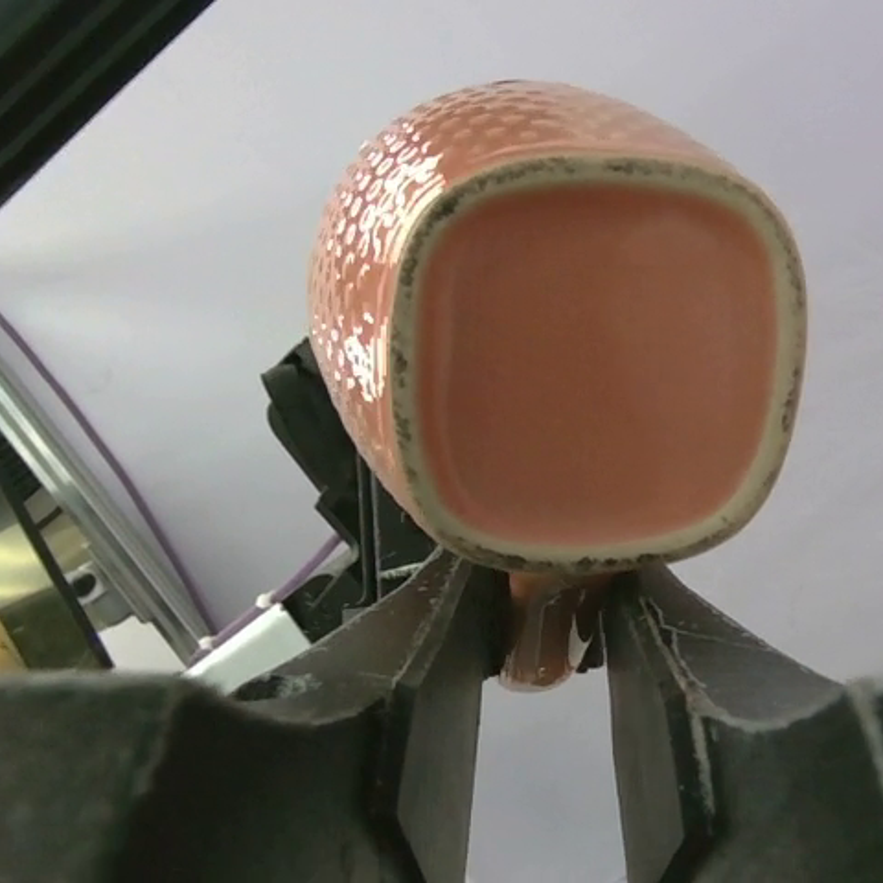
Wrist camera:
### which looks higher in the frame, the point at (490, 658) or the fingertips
The fingertips

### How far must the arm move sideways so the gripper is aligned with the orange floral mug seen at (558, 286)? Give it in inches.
Right 0.1 in

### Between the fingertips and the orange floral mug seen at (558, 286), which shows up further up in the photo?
The orange floral mug seen at (558, 286)

